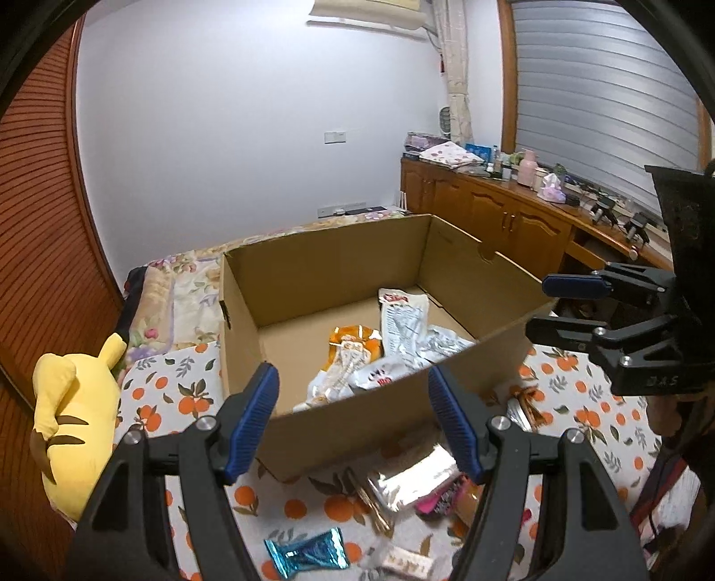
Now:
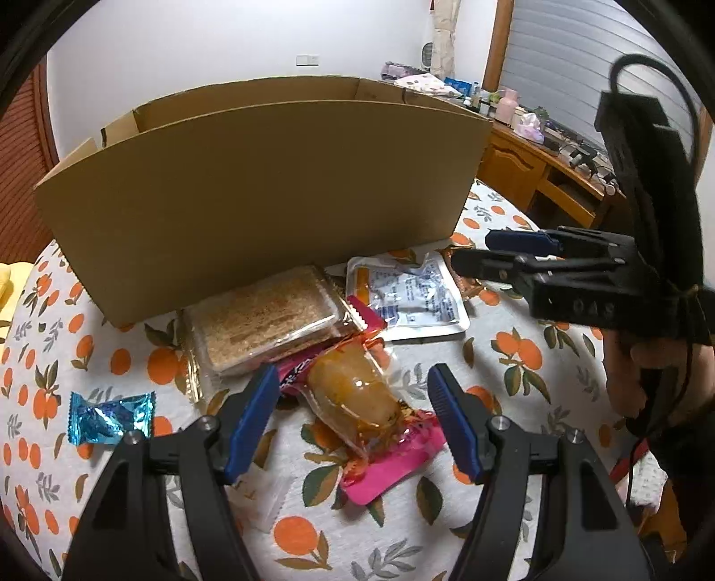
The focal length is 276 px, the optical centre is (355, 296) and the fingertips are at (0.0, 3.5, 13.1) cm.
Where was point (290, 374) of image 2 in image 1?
[439, 501]
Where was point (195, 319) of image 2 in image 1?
[362, 474]
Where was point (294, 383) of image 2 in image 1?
[448, 507]
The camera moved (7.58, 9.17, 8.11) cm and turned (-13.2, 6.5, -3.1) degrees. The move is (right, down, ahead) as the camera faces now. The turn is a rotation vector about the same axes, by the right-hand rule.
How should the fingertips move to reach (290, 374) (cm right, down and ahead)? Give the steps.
Same point in image 1: (439, 501)
Lens distortion: too large to triangulate
Depth by eye ≈ 13.7 cm
Right of the camera ≈ -3.4 cm
Down from the camera ≈ 4.0 cm
From the fingertips = (right, down, depth) - fingertips = (-3.4, 4.0, 13.7) - (0.0, 3.5, 13.1) = (-3.4, 0.5, 0.6) cm
Would the fingertips close on that exact spot? maybe
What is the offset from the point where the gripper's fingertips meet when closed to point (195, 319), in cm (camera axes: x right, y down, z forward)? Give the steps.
Same point in image 1: (362, 474)
Lens distortion: too large to triangulate
Depth by eye ≈ 14.2 cm
Right of the camera ≈ -9.4 cm
Down from the camera ≈ 1.3 cm
From the fingertips = (right, down, depth) - fingertips = (-9.4, 1.3, 14.2) - (0.0, 3.5, 13.1) = (-9.4, -2.2, 1.1) cm
Would the fingertips close on that exact spot? no
